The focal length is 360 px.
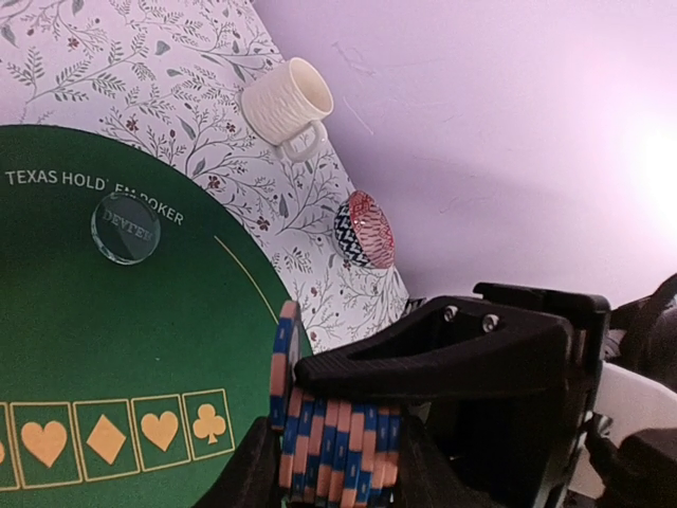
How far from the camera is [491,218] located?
2.033 feet

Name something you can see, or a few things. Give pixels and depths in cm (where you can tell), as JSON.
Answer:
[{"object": "clear disc", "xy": [126, 225]}, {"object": "patterned bowl", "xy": [365, 229]}, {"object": "white mug", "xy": [286, 103], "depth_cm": 40.9}]

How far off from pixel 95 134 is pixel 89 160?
0.088 ft

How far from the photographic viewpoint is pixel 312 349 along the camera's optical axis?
1.315ft

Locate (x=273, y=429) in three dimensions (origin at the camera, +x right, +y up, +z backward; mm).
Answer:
(-15, -44, -80)

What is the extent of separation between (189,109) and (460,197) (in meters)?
0.48

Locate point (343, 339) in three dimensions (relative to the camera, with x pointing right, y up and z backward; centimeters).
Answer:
(1.0, -11.5, -45.4)

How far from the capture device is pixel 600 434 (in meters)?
0.11

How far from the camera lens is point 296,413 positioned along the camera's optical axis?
8.4 cm

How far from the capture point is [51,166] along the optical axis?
21.3cm

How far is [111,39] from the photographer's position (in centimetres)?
28.6

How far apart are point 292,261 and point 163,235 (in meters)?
0.17

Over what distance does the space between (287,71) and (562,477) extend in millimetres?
448

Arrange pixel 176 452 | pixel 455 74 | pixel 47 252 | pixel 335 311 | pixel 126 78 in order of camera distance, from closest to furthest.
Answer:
pixel 47 252 < pixel 176 452 < pixel 126 78 < pixel 335 311 < pixel 455 74

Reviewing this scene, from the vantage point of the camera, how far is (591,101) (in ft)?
1.51

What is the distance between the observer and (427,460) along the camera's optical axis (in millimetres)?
68

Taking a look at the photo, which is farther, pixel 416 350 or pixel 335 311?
pixel 335 311

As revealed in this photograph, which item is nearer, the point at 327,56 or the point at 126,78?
the point at 126,78
